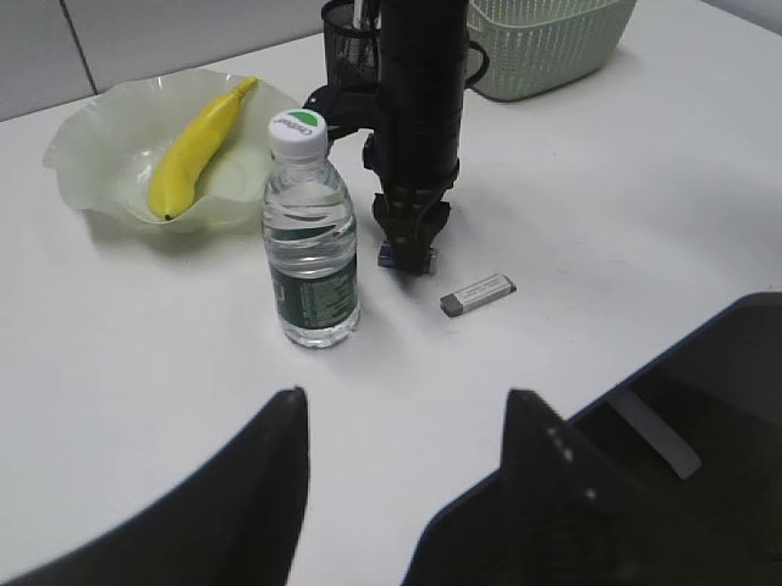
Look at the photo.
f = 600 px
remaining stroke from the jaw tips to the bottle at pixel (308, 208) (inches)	9.2
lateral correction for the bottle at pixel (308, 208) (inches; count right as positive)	-2.0
